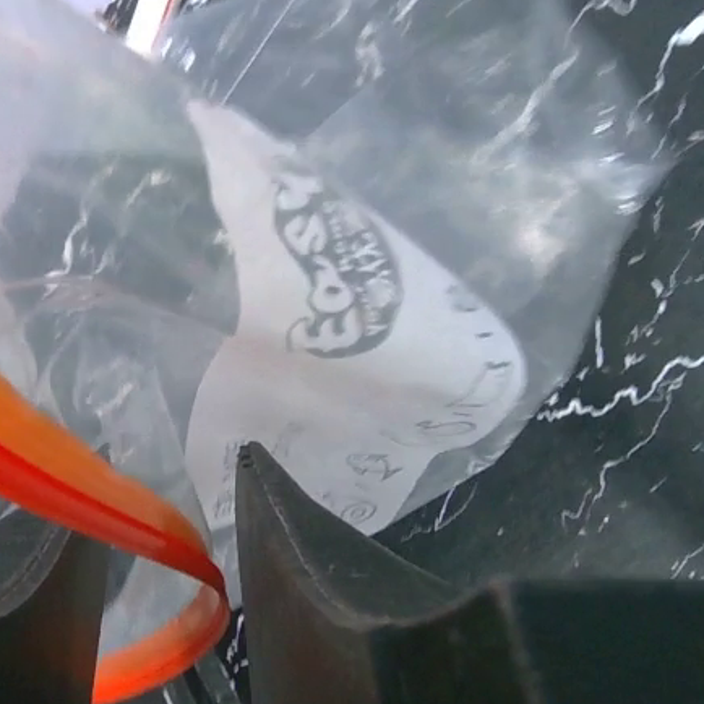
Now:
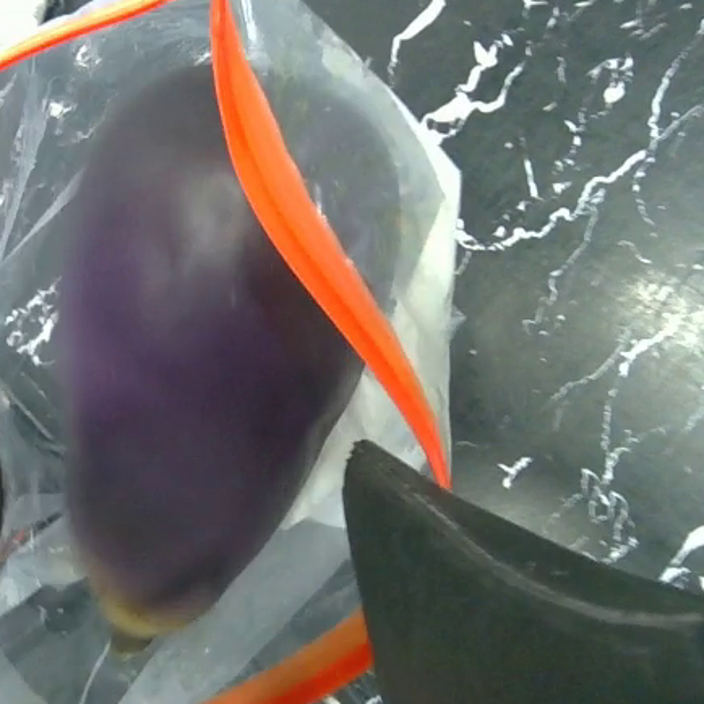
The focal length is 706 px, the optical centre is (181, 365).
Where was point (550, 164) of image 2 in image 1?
[622, 330]
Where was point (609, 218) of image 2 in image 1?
[684, 412]
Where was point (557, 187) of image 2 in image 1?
[627, 359]
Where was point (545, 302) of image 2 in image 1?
[590, 497]
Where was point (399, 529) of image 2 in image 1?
on the gripper
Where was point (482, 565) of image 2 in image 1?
on the gripper
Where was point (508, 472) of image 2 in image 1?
hidden
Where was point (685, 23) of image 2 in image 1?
out of view
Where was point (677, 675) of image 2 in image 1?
on the gripper
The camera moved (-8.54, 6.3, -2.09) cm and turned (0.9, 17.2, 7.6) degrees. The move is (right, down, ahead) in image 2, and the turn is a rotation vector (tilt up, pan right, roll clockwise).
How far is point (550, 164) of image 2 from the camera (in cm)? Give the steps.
Match in image 1: (622, 330)
Lens distortion: small
Without the rotation = (622, 330) rotated by (-0.9, -17.2, -7.6) degrees = (361, 307)
Parallax in x = 361 - 550 = -189 px
Pixels from centre = 361 - 181 = 180 px
Depth = (focal length × move right - pixels from centre × move ahead) / parallax = (706 × (-8.54) - 180 × (-2.09)) / (-189) = (-6029.24 - (-376.2)) / (-189) = -5653.04 / (-189) = 29.9 cm
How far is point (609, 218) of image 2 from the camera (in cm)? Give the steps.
Match in image 1: (684, 412)
Lens distortion: too large to triangulate
Depth by eye ≈ 28.8 cm
